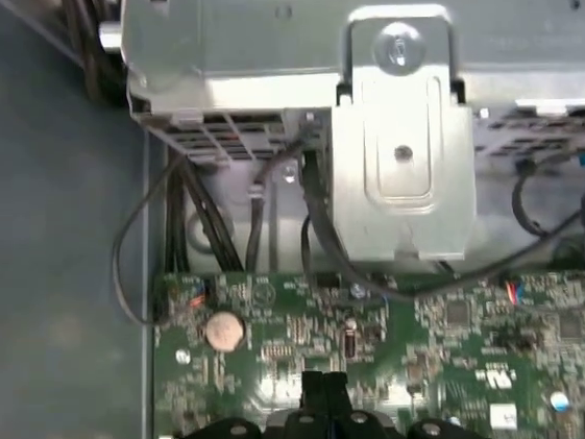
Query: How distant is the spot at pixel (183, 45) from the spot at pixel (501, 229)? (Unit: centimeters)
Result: About 18.9 cm.
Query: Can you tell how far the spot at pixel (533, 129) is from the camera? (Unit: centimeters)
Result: The spot at pixel (533, 129) sits about 17.6 cm away.
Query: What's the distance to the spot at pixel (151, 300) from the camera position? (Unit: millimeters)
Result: Around 218 mm.
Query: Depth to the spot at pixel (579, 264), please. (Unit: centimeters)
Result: Close to 22.4 cm.
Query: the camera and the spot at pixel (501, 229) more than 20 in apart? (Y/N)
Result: N
